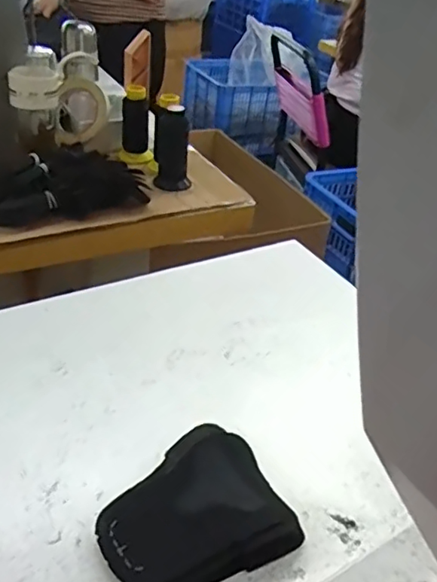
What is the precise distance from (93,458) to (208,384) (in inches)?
5.37

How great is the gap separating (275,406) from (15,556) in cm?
25.3

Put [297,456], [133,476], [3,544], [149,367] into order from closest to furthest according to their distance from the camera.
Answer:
[3,544] → [133,476] → [297,456] → [149,367]

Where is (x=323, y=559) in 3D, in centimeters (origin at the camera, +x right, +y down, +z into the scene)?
(7.8, 20.0, 43.4)

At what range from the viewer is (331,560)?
0.43 metres

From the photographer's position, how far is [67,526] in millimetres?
428

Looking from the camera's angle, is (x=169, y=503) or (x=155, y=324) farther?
(x=155, y=324)

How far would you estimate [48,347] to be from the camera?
1.840 feet

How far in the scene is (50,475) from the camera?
0.46 metres

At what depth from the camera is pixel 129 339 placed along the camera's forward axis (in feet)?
1.93

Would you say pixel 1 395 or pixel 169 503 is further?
pixel 1 395

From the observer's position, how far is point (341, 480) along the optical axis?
49.2cm

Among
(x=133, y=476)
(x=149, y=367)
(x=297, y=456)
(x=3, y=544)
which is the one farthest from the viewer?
(x=149, y=367)

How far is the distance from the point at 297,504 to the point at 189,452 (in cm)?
9.6

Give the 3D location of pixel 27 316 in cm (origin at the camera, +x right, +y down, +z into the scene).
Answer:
(-20.1, 2.7, 59.3)

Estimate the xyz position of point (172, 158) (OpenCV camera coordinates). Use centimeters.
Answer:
(-6.9, -19.8, 83.0)

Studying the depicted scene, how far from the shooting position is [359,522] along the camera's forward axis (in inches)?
18.06

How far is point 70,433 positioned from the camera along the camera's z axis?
49.3 centimetres

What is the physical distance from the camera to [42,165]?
72.7 centimetres

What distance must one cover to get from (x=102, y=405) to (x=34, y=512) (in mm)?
110

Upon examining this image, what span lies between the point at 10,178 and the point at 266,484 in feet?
1.66

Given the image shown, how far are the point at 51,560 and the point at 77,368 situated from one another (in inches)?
7.16

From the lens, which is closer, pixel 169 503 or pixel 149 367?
pixel 169 503
